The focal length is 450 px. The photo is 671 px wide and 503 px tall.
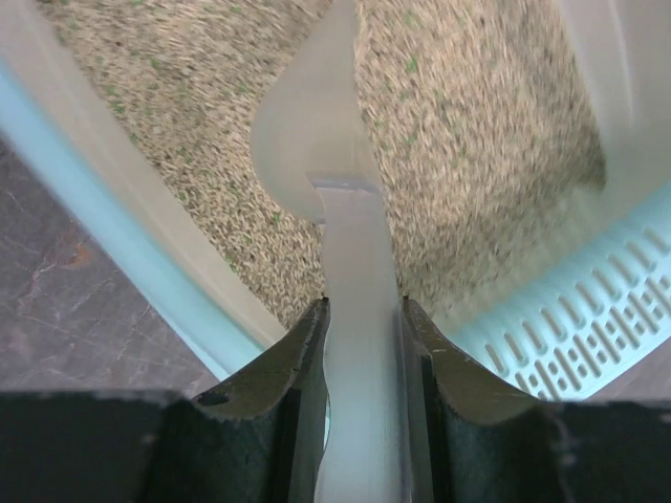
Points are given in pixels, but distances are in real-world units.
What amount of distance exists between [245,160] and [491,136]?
17.4 centimetres

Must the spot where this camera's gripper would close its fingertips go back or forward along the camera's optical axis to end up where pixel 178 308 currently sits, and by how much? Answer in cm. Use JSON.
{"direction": "forward", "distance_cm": 5.1}

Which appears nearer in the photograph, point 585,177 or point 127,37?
point 127,37

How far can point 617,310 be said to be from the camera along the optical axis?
25.5 centimetres

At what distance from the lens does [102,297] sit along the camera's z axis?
33.4 centimetres

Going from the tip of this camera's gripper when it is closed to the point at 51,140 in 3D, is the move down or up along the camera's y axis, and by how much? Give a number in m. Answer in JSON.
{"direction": "up", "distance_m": 0.059}

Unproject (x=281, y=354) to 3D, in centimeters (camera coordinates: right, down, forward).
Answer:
(-1.1, 2.2, 9.8)

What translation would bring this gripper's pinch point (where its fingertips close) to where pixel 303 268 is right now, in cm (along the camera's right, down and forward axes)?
(-3.3, -0.6, 18.5)

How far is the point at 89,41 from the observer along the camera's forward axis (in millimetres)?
284

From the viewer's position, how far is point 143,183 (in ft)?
0.952

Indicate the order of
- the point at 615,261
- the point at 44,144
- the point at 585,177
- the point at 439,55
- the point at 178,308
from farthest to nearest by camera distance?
1. the point at 585,177
2. the point at 439,55
3. the point at 615,261
4. the point at 178,308
5. the point at 44,144

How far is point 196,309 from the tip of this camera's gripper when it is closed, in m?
0.087

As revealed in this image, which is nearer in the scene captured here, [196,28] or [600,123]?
[196,28]

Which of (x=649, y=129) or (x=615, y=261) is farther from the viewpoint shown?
(x=649, y=129)

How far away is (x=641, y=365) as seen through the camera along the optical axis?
38.9 centimetres

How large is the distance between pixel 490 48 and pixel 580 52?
0.066 m

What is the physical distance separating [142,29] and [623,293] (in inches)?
13.10

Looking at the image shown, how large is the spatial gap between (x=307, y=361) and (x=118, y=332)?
0.292m

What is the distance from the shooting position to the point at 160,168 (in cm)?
30.4

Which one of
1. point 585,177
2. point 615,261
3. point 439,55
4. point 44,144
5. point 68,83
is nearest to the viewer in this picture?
point 44,144

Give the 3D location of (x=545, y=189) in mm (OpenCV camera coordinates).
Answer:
(163, -48, 338)

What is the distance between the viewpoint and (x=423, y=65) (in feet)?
1.007

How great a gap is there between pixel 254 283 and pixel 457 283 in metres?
0.155

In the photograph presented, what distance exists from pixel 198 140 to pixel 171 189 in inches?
1.43

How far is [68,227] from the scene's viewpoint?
1.055 feet

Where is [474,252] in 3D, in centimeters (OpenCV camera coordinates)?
(10.8, 0.0, 34.4)

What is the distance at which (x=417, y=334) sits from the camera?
0.108 m
